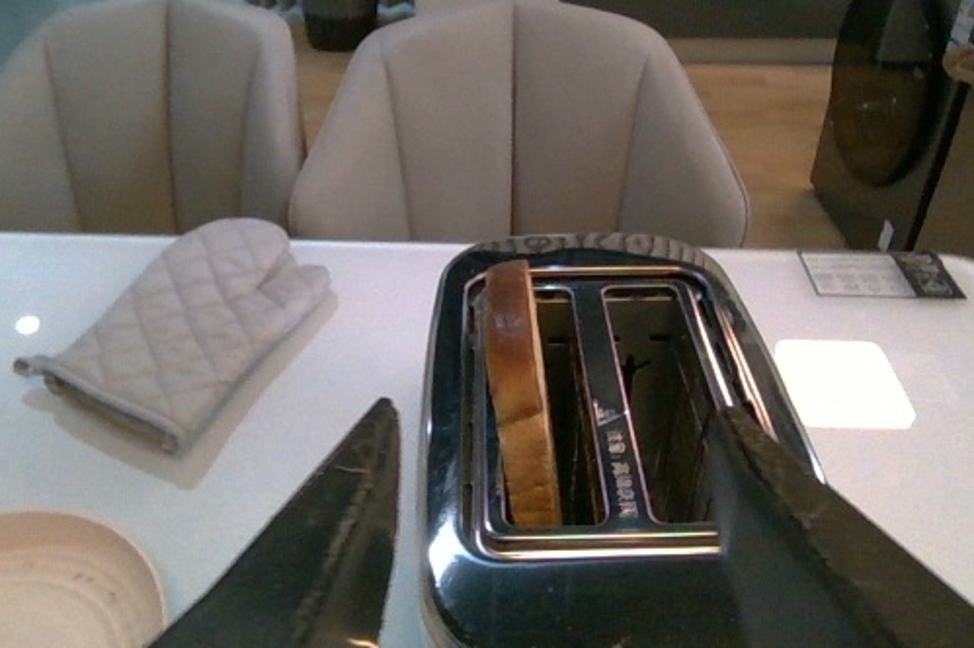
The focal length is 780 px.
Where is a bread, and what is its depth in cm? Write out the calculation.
Pixel: (518, 397)
Edges: (490, 399), (547, 392)
Apparent size = sqrt((547 - 490)^2 + (399 - 392)^2) = 57 px
True size ≈ 2.2 cm
Distance = focal length * true size / apparent size = 780 * 2.2 / 57 = 30.1 cm
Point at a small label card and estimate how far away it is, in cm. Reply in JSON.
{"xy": [877, 274], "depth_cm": 74.1}
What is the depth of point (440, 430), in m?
0.31
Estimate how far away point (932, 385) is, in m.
0.62
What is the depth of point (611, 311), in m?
0.41
